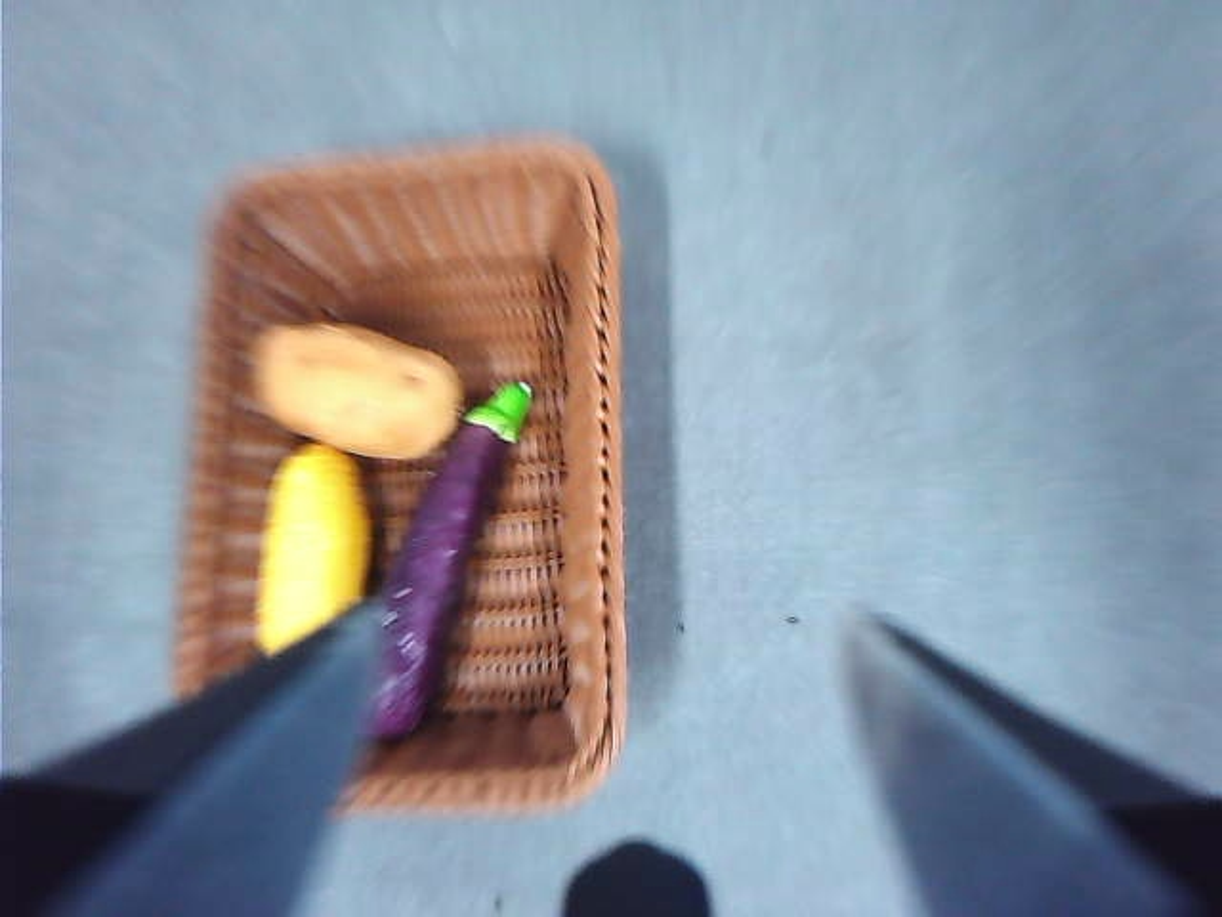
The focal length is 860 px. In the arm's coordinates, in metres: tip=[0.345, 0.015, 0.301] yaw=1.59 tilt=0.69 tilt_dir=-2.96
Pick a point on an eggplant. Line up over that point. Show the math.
Eggplant: pixel (426, 574)
Going straight down, the gripper lands at: (698, 694)
Error right in the picture ≈ -0.114 m
Error up in the picture ≈ 0.046 m
Picture right, in the arm's axes = (cos(yaw), sin(yaw)) = (cos(1.59), sin(1.59)) = (-0.019, 1.000)
Picture up, in the arm's axes = (-sin(yaw), cos(yaw)) = (-1.000, -0.019)
Move = error right * picture right + error up * picture up = -0.114 * (-0.019, 1.000) + 0.046 * (-1.000, -0.019) = (-0.044, -0.115) m
Goal = tip + move = (0.345, 0.015) + (-0.044, -0.115) = (0.301, -0.100) m
Distance to move = sqrt((-0.044)^2 + (-0.115)^2) = 0.123 m
Lined up before moving (within 0.02 m)? 0.123 >= 0.02, so no
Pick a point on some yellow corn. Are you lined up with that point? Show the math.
Yellow corn: pixel (316, 533)
Going straight down, the gripper lands at: (698, 694)
Error right in the picture ≈ -0.166 m
Error up in the picture ≈ 0.064 m
Picture right, in the arm's axes = (cos(yaw), sin(yaw)) = (cos(1.59), sin(1.59)) = (-0.019, 1.000)
Picture up, in the arm's axes = (-sin(yaw), cos(yaw)) = (-1.000, -0.019)
Move = error right * picture right + error up * picture up = -0.166 * (-0.019, 1.000) + 0.064 * (-1.000, -0.019) = (-0.061, -0.167) m
Goal = tip + move = (0.345, 0.015) + (-0.061, -0.167) = (0.284, -0.152) m
Distance to move = sqrt((-0.061)^2 + (-0.167)^2) = 0.178 m
Lined up (within 0.02 m)? 0.178 >= 0.02, so no
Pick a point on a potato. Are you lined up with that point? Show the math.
Potato: pixel (346, 386)
Going straight down, the gripper lands at: (698, 694)
Error right in the picture ≈ -0.147 m
Error up in the picture ≈ 0.123 m
Picture right, in the arm's axes = (cos(yaw), sin(yaw)) = (cos(1.59), sin(1.59)) = (-0.019, 1.000)
Picture up, in the arm's axes = (-sin(yaw), cos(yaw)) = (-1.000, -0.019)
Move = error right * picture right + error up * picture up = -0.147 * (-0.019, 1.000) + 0.123 * (-1.000, -0.019) = (-0.120, -0.149) m
Goal = tip + move = (0.345, 0.015) + (-0.120, -0.149) = (0.225, -0.134) m
Distance to move = sqrt((-0.120)^2 + (-0.149)^2) = 0.191 m
Lined up (within 0.02 m)? 0.191 >= 0.02, so no
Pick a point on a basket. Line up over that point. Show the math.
Basket: pixel (472, 253)
Going straight down, the gripper lands at: (698, 694)
Error right in the picture ≈ -0.111 m
Error up in the picture ≈ 0.214 m
Picture right, in the arm's axes = (cos(yaw), sin(yaw)) = (cos(1.59), sin(1.59)) = (-0.019, 1.000)
Picture up, in the arm's axes = (-sin(yaw), cos(yaw)) = (-1.000, -0.019)
Move = error right * picture right + error up * picture up = -0.111 * (-0.019, 1.000) + 0.214 * (-1.000, -0.019) = (-0.212, -0.115) m
Goal = tip + move = (0.345, 0.015) + (-0.212, -0.115) = (0.133, -0.100) m
Distance to move = sqrt((-0.212)^2 + (-0.115)^2) = 0.241 m
Lined up before moving (within 0.02 m)? 0.241 >= 0.02, so no
